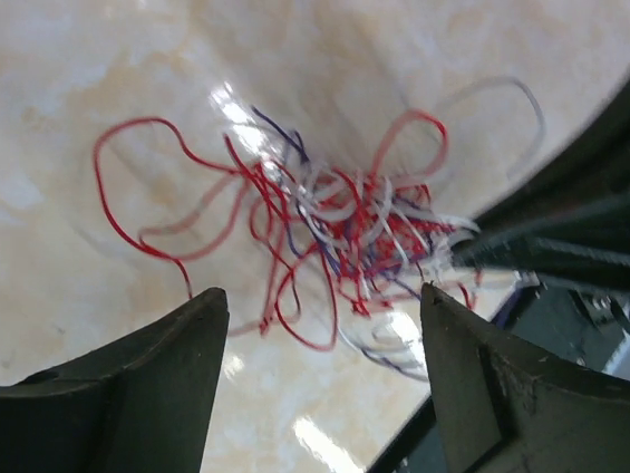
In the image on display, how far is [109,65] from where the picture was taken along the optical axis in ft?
0.61

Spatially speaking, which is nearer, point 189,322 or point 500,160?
point 189,322

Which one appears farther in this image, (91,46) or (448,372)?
(91,46)

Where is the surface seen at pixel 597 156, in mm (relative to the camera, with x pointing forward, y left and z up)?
(162, -106, 30)

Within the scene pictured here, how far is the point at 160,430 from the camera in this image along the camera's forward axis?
89mm

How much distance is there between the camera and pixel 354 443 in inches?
10.47

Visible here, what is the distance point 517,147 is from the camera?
29.8 cm

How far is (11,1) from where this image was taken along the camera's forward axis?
6.66 inches

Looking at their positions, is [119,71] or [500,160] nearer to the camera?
[119,71]

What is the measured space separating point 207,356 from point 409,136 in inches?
7.30

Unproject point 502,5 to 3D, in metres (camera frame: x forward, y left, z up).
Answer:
(0.278, -0.120, 0.149)

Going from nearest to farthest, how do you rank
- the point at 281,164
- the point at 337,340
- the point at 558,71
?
the point at 281,164 < the point at 337,340 < the point at 558,71

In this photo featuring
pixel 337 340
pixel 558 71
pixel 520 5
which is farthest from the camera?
pixel 558 71

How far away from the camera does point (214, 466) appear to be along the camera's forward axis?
0.23 metres

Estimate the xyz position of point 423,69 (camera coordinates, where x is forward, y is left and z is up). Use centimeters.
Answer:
(25.7, -6.4, 9.8)

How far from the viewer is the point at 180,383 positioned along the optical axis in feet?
0.33

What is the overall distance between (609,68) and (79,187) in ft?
1.23

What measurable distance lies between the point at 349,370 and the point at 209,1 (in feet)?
0.69

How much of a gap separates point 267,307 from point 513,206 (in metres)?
0.13

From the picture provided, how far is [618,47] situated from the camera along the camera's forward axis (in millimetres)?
334

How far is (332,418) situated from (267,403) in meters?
0.04

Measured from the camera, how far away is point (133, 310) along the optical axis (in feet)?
0.66

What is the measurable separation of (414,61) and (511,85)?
0.08 meters
